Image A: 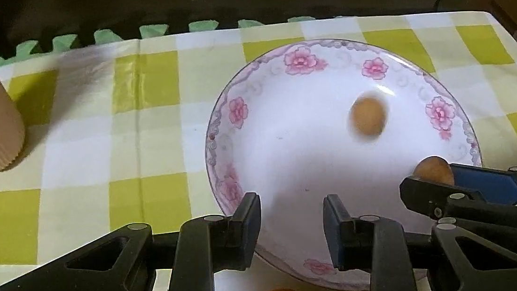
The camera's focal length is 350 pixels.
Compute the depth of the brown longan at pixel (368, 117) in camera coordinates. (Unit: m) ~0.254 meters
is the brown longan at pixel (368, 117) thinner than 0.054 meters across yep
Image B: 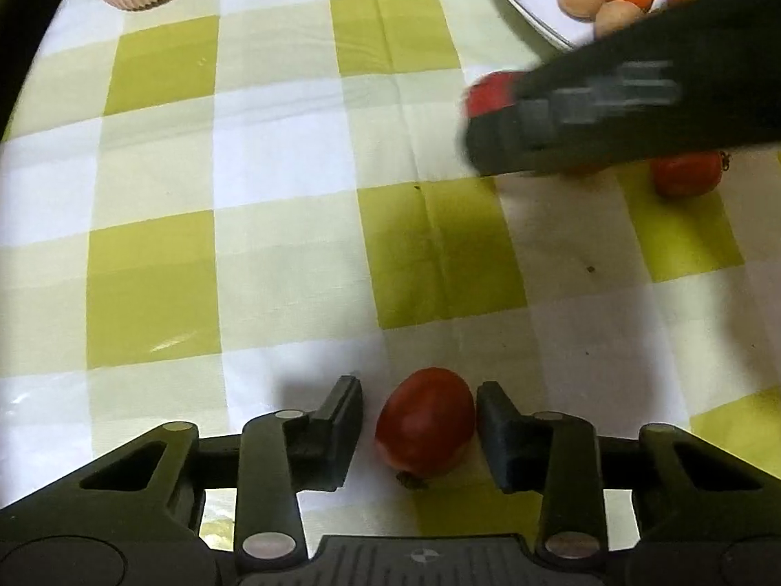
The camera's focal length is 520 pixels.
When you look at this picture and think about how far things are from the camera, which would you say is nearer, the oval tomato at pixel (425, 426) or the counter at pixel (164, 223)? the oval tomato
